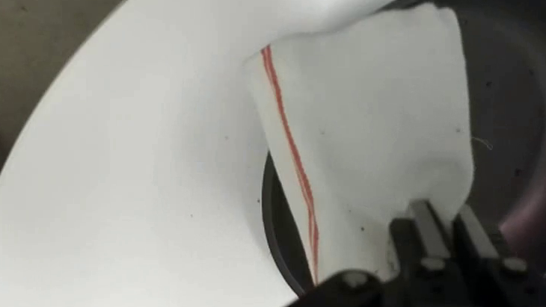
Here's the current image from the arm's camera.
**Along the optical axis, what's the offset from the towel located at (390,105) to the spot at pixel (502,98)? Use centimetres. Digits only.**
28.2

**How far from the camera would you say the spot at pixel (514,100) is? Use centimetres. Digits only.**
45.4

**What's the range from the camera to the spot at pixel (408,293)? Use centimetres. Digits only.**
11.6

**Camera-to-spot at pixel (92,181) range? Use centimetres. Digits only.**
43.9

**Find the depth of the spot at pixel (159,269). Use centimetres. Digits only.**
47.8

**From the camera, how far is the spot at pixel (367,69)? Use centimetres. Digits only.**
17.2

